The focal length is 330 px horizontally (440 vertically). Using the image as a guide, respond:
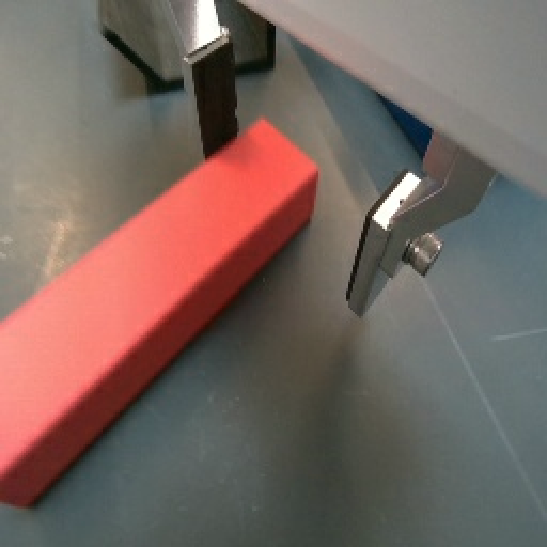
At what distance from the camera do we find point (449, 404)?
13.3 centimetres

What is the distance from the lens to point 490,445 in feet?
0.415

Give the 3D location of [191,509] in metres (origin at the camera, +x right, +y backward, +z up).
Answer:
(-0.027, -0.117, -0.063)

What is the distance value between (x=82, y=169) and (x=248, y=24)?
14.3 cm

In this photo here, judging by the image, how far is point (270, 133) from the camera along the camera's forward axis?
16.4 centimetres

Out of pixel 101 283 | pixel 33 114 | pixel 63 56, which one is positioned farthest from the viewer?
pixel 63 56

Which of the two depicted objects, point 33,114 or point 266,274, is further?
point 33,114

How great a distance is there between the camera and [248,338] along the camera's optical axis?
0.478 feet

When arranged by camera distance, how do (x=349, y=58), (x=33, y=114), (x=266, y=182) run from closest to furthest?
1. (x=349, y=58)
2. (x=266, y=182)
3. (x=33, y=114)

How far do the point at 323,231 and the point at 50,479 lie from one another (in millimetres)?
138

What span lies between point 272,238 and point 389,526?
0.315ft

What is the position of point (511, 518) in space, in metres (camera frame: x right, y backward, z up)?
(0.086, -0.116, -0.065)

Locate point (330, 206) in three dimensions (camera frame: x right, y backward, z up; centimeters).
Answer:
(3.4, -17.9, 2.7)

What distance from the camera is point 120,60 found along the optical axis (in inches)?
9.38

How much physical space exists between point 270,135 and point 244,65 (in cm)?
8.7

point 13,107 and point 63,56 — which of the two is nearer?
point 13,107

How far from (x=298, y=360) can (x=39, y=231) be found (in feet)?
0.462

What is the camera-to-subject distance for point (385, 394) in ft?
0.444

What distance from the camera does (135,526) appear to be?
114 mm

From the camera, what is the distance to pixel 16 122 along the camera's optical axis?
0.208 m

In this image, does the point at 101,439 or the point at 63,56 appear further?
the point at 63,56

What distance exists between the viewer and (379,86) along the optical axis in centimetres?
6.8

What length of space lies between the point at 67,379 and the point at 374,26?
0.117m
